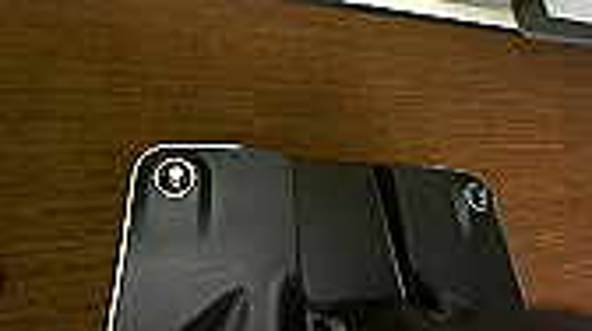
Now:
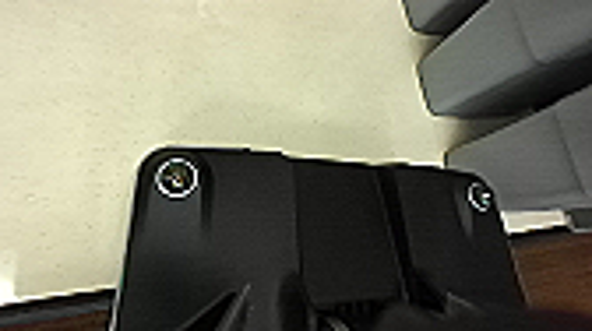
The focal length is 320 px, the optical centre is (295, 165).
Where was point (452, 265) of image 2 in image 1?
[450, 265]
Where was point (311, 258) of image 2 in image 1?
[310, 258]
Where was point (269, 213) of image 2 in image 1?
[268, 213]
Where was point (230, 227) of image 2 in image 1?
[229, 227]
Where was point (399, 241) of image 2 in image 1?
[397, 241]
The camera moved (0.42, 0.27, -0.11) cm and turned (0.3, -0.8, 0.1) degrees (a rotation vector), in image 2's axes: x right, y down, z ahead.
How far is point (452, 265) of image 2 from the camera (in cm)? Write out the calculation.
Match in image 1: (450, 265)
Lens distortion: small
With the camera's turn undone = (450, 265) rotated by (-0.3, 0.8, -0.1) degrees = (456, 267)
Shift in x = 456 - 452 = 4 px, too small to triangulate
Depth by eye ≈ 53.6 cm
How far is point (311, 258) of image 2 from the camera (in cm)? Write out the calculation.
Match in image 1: (310, 258)
Lens distortion: small
With the camera's turn undone = (310, 258) rotated by (-0.3, 0.8, -0.1) degrees = (315, 260)
Shift in x = 315 - 311 = 4 px, too small to triangulate
Depth by eye ≈ 48.8 cm
